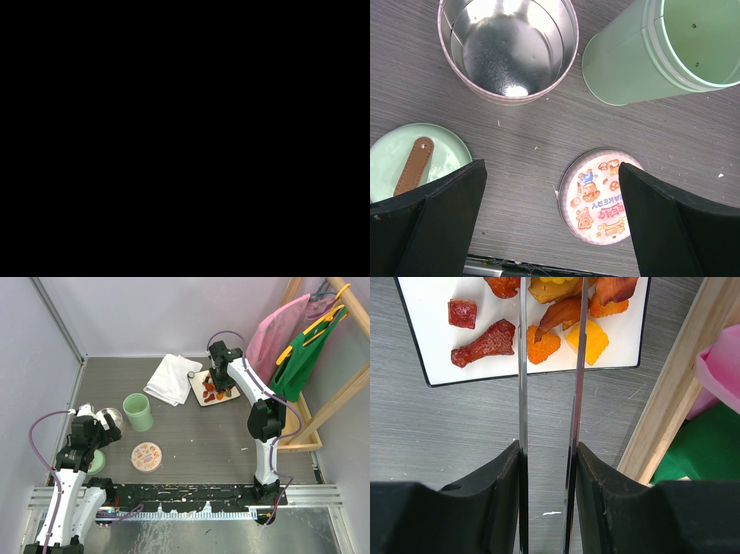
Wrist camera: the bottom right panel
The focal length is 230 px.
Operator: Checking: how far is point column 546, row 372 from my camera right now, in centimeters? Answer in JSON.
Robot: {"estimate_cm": 23}
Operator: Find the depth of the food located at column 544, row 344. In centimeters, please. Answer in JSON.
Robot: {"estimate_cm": 21}
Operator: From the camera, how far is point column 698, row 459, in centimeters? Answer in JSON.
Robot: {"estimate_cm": 24}
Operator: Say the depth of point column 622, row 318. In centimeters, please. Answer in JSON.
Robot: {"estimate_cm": 22}
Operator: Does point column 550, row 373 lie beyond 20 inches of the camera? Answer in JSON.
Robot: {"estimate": false}
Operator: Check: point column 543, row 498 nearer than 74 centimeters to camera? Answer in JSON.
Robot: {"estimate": true}
